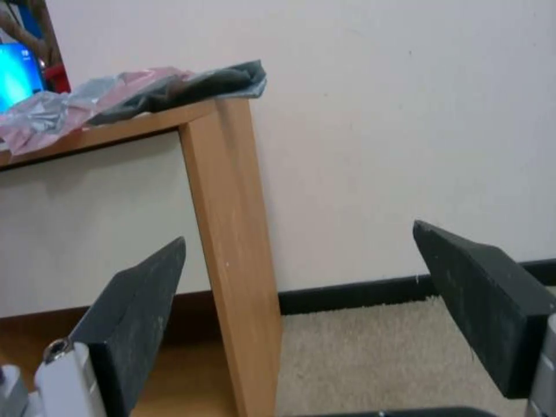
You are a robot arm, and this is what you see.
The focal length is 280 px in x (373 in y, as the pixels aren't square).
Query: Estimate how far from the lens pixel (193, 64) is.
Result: 59.2 cm or so.
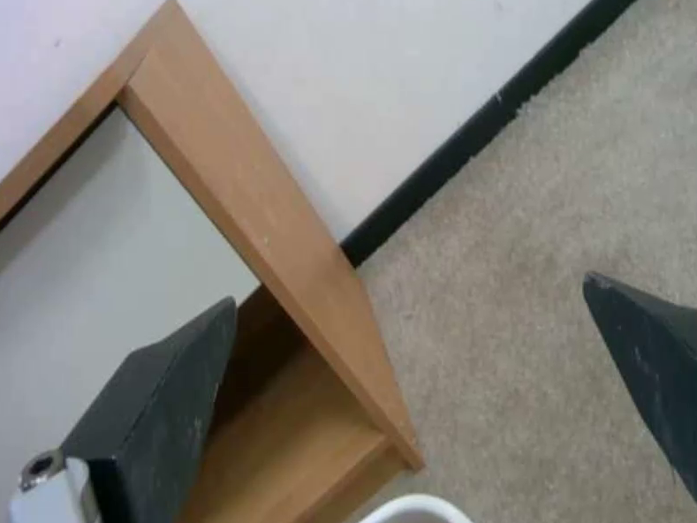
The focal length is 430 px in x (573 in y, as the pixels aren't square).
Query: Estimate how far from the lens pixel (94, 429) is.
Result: 8.2 cm or so.
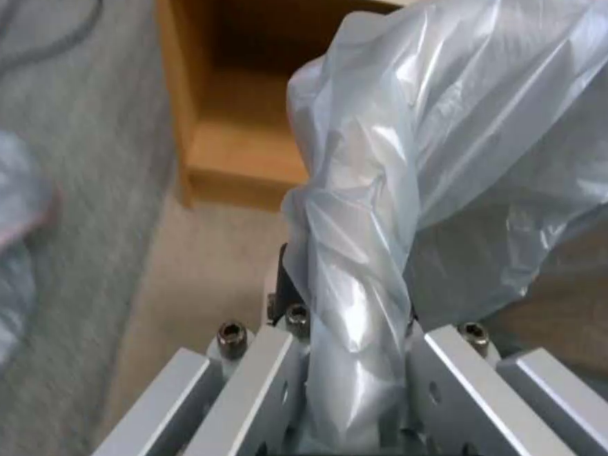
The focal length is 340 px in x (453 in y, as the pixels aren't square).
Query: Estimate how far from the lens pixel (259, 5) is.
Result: 61.4 cm or so.
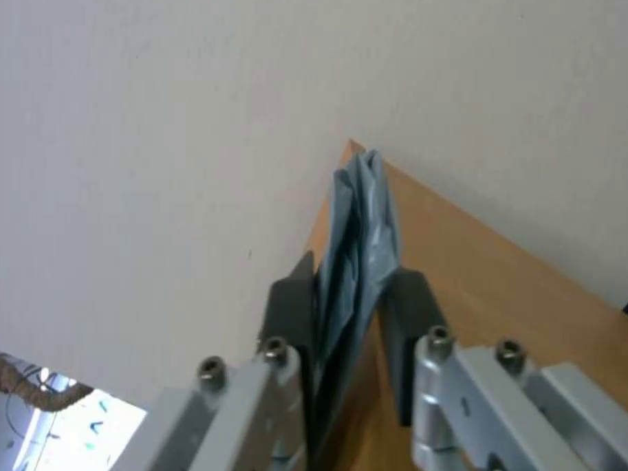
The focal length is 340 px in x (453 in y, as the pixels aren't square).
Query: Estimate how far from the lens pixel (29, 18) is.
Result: 26.6 cm or so.
